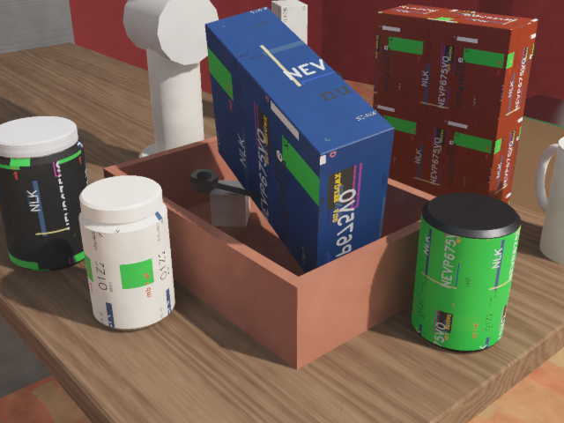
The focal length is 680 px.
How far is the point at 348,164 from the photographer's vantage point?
50.0 centimetres

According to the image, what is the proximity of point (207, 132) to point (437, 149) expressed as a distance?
0.39 m

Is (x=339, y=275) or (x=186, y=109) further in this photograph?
(x=186, y=109)

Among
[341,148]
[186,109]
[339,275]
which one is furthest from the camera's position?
[186,109]

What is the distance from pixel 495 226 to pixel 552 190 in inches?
7.63

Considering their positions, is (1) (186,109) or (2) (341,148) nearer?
(2) (341,148)

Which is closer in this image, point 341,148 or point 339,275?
point 341,148

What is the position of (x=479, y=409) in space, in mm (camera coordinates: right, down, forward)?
(151, 151, 522)

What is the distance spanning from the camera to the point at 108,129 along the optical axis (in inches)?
40.63

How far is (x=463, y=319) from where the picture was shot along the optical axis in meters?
0.53

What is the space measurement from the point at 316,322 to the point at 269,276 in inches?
2.02

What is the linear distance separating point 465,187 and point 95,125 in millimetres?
584

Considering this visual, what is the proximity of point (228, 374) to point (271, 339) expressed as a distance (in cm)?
4.5

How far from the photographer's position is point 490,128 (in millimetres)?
701

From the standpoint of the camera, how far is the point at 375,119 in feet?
1.66

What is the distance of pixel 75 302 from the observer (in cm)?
61.1

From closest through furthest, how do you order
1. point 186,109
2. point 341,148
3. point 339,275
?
point 341,148, point 339,275, point 186,109

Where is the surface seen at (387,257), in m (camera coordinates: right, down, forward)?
(0.086, 0.038, 0.557)

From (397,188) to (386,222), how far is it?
0.04 metres

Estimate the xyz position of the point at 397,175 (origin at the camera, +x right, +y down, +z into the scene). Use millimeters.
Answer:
(134, -42, 799)

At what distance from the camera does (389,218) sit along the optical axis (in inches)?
26.43

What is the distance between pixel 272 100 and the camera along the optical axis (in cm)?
52.5

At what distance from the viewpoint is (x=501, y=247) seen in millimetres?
503
